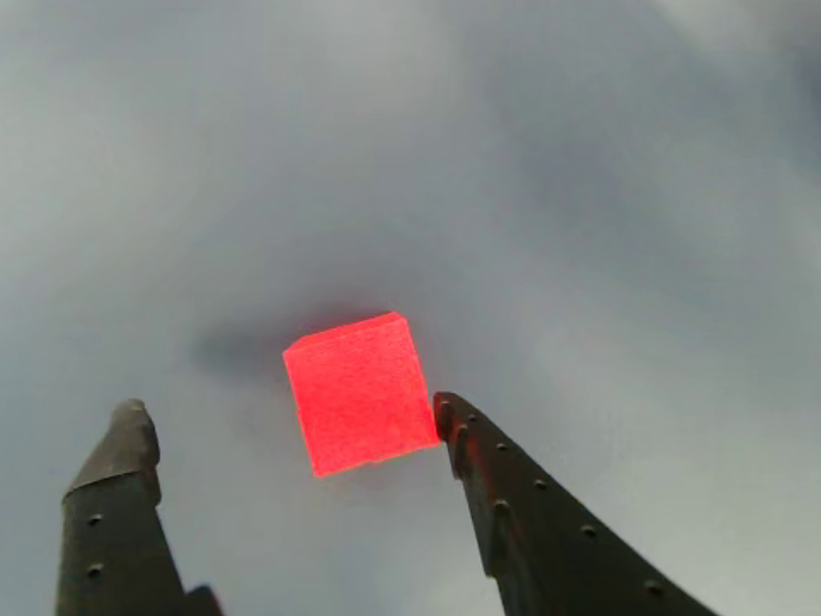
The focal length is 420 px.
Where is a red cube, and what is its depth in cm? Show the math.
Location: (360, 390)
Opposite edges: (297, 410), (422, 377)
Size in the image = √((422 - 297)² + (410 - 377)²) = 129 px
Real size ≈ 3.8 cm
Depth = focal length × real size / size in the image = 420 × 3.8 / 129 = 12.4 cm
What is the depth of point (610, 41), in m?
0.173
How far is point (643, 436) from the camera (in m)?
0.164
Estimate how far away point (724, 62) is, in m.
0.177
